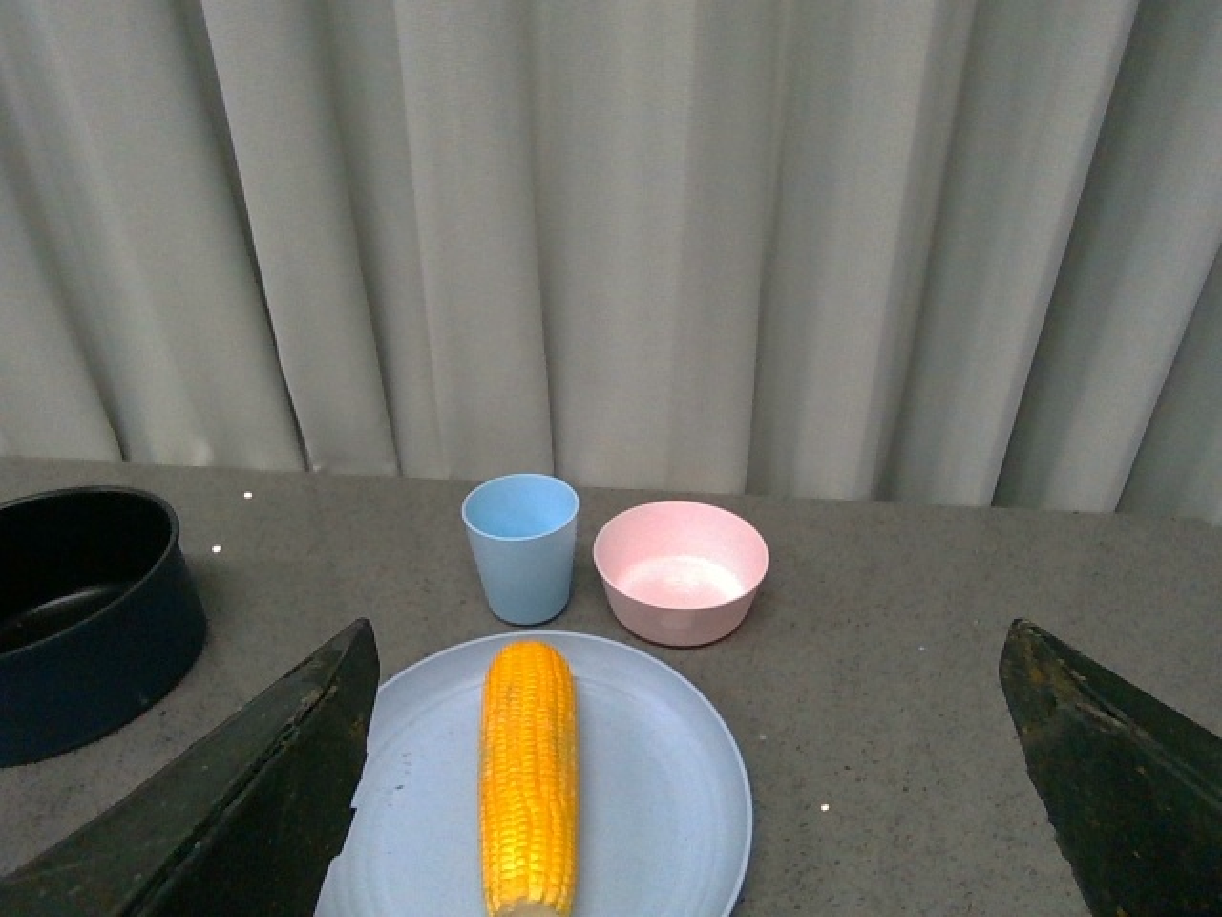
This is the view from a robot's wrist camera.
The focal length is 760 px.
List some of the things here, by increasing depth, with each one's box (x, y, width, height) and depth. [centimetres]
yellow corn cob: [479, 640, 100, 277]; 37.8 cm
light blue plate: [315, 630, 437, 287]; 39.1 cm
black pot: [0, 487, 206, 279]; 41.7 cm
blue cup: [462, 474, 117, 151]; 54.9 cm
pink bowl: [594, 501, 175, 145]; 57.2 cm
gray curtain: [0, 0, 1222, 522]; 57.9 cm

